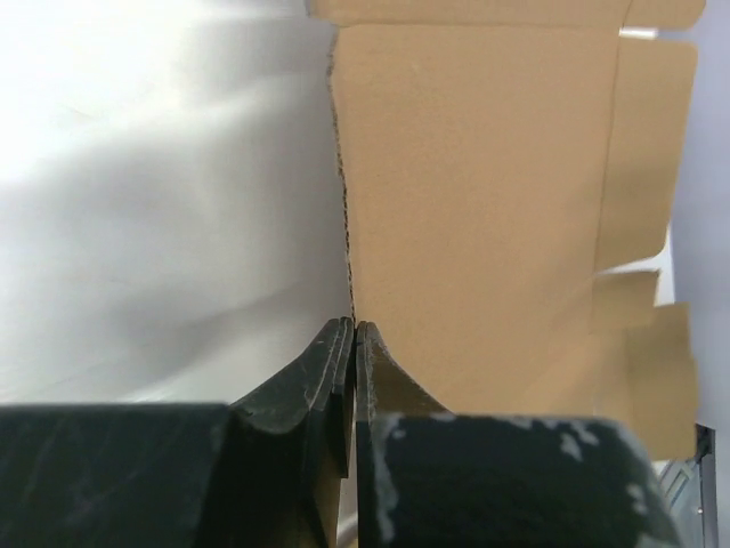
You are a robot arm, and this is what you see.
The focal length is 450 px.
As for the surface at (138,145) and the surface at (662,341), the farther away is the surface at (662,341).
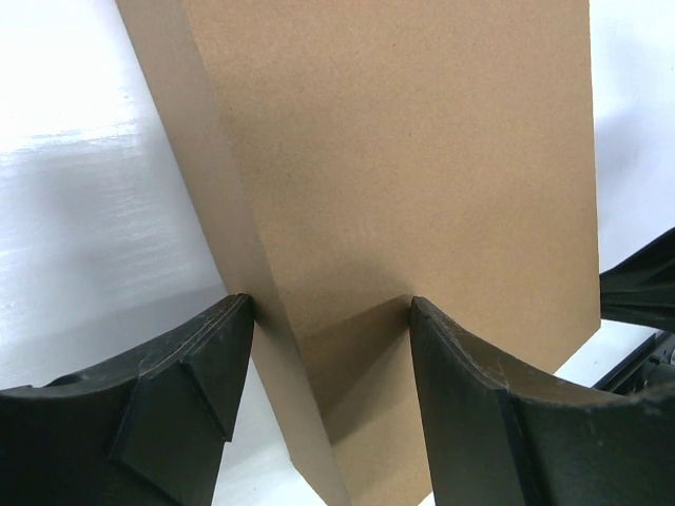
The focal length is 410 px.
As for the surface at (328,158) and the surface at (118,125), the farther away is the surface at (118,125).
